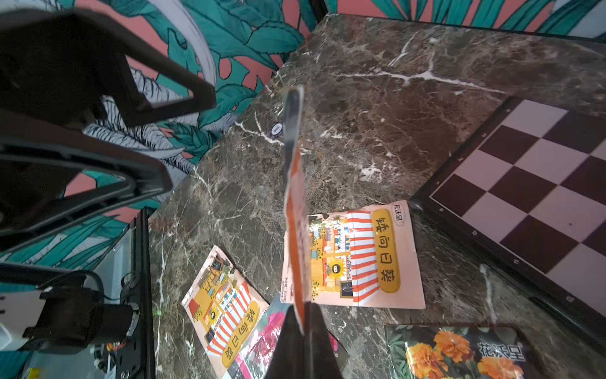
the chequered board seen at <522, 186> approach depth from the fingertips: 10.6 centimetres
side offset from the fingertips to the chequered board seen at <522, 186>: 19.1 centimetres right
